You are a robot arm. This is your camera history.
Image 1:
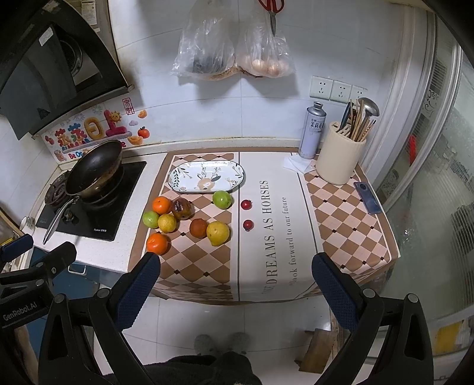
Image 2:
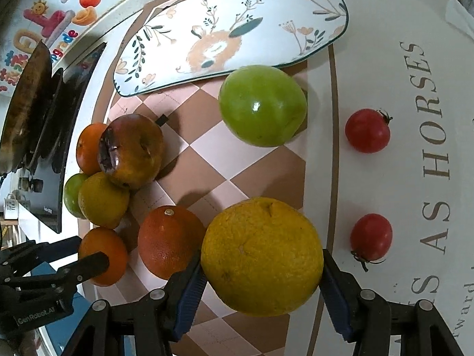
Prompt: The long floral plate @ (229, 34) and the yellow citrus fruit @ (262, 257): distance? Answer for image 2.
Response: Approximately 21.7 centimeters.

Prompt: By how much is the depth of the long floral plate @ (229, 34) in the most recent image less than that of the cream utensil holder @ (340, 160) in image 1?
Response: 37.7 centimeters.

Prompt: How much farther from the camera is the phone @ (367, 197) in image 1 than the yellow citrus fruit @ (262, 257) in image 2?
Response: 49.5 centimeters.

